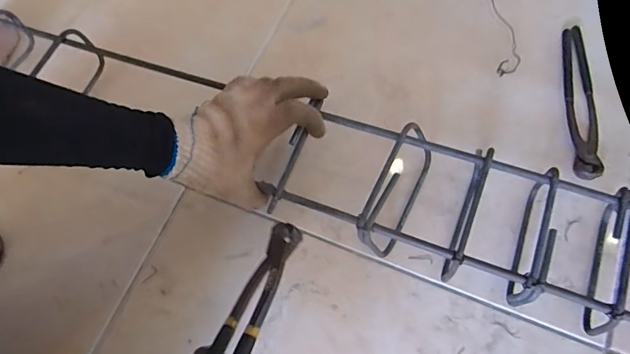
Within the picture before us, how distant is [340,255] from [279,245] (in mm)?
94

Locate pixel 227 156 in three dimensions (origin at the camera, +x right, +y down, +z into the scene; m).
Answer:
(-0.087, -0.020, 0.419)

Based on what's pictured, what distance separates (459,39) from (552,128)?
0.171 meters

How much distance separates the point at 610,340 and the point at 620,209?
136 mm

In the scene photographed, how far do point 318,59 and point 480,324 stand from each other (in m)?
0.400

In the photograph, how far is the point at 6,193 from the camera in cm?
55.8

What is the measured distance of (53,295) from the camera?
0.493m

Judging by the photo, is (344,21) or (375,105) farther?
(344,21)

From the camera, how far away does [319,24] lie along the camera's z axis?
25.11 inches

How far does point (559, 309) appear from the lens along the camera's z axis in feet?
1.429

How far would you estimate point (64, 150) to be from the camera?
360 mm

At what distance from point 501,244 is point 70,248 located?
514mm

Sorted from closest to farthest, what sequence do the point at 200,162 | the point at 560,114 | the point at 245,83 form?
the point at 200,162
the point at 245,83
the point at 560,114

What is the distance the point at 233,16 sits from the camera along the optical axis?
63.1 centimetres

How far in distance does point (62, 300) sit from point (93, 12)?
1.440ft

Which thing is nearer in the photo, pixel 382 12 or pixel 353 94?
pixel 353 94

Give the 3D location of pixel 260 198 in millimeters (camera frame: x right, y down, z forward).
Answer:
(-58, 23, 449)

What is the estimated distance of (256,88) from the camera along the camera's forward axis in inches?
18.13

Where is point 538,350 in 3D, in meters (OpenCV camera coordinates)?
(0.228, 0.178, 0.431)

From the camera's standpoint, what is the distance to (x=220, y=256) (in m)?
0.499

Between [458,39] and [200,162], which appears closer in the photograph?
[200,162]

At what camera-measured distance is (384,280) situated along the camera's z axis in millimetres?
475

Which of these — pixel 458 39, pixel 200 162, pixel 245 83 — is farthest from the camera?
pixel 458 39
